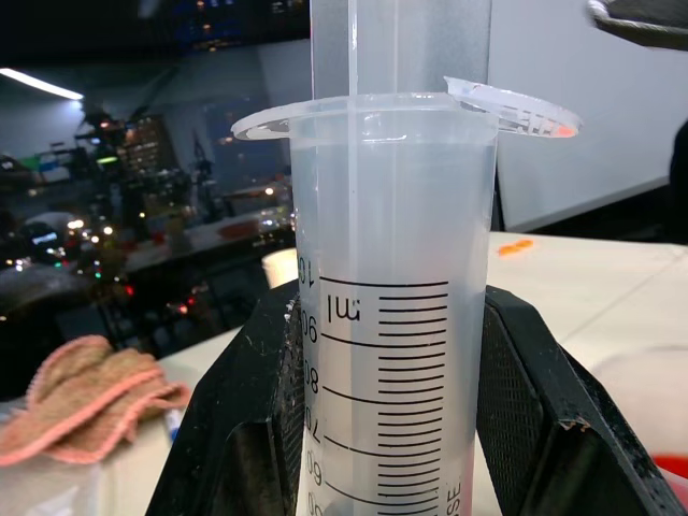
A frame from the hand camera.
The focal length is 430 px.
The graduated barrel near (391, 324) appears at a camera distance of 2.9 in.
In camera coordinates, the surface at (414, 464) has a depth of 3.1 in.
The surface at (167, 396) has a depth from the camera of 18.3 in.
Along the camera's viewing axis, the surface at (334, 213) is 2.9 in out.
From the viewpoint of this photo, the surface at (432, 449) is 3.1 in away.
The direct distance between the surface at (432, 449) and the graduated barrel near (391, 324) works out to 1.0 in.
